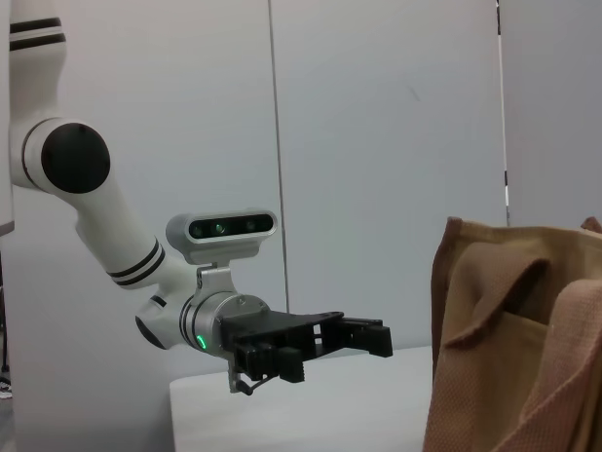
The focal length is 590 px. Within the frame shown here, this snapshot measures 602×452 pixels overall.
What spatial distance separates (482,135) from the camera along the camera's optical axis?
3.339ft

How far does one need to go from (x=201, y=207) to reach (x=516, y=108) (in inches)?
21.70

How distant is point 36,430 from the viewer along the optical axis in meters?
0.816

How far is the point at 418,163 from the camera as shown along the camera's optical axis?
0.992m

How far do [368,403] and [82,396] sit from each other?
398 mm

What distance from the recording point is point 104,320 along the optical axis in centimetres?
83.5

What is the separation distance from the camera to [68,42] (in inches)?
33.60

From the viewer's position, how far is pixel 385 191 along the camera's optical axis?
97.9cm

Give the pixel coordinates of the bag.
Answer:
(518, 343)

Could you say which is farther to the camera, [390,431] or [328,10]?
[328,10]

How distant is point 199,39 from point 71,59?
184 millimetres

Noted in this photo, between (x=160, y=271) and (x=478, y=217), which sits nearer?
(x=160, y=271)

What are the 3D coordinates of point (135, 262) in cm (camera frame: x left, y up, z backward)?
(16.3, -3.6, -58.6)

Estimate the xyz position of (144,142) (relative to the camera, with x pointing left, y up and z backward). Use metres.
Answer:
(0.232, 0.124, -0.884)

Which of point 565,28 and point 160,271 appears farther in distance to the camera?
point 565,28

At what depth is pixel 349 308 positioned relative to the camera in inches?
38.18

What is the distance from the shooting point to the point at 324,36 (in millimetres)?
946

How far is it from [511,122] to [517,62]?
9.7cm
